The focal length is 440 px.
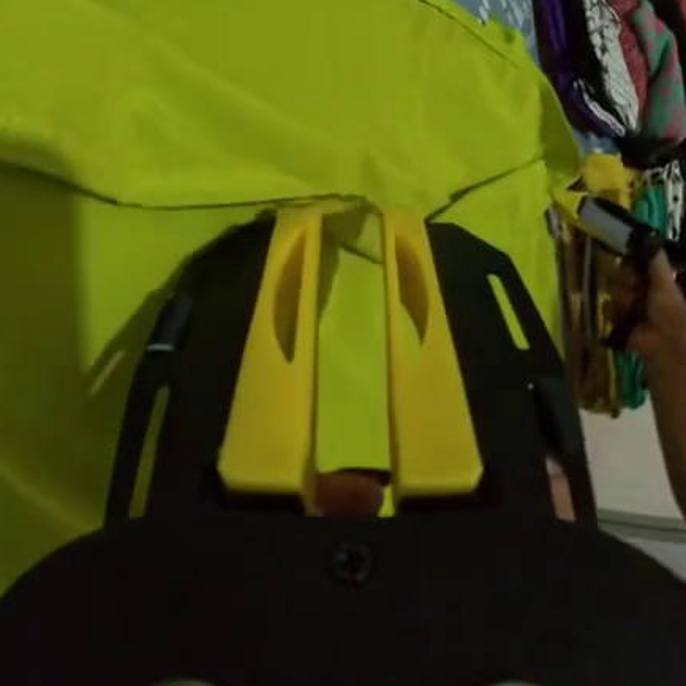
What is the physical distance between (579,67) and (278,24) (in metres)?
0.571

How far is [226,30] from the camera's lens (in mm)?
163

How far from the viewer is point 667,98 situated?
31.86 inches

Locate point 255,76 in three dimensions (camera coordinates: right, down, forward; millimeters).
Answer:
(-42, -122, 178)

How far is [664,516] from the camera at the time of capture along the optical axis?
152.7 centimetres

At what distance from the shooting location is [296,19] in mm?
186

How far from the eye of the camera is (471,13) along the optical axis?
369 millimetres

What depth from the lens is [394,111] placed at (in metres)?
0.254

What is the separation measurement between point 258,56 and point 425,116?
0.148m

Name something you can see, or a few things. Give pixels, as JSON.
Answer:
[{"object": "shirt", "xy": [60, 119]}]

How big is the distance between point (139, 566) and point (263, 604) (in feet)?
0.057

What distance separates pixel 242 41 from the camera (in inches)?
6.65

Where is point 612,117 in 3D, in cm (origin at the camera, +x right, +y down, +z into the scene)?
(51.2, -39.2, 66.1)

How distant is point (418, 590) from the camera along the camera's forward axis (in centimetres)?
5.3

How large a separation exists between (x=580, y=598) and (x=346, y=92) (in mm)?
247
